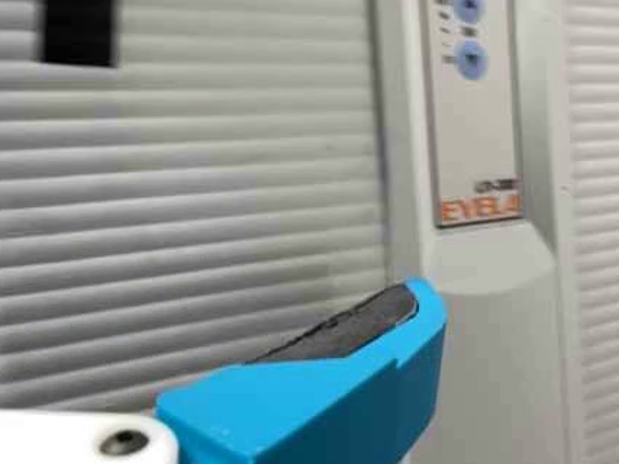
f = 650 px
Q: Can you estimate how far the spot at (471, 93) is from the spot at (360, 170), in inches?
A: approx 1.7 inches
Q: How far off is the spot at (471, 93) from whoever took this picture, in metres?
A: Maybe 0.185 metres.
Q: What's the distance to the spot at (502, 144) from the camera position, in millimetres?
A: I'd estimate 189 millimetres.
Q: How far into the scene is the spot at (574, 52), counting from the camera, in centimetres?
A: The camera is 19.3 centimetres from the spot at (574, 52).
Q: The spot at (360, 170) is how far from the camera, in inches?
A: The camera is 6.8 inches from the spot at (360, 170).
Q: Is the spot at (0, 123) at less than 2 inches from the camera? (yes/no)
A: no
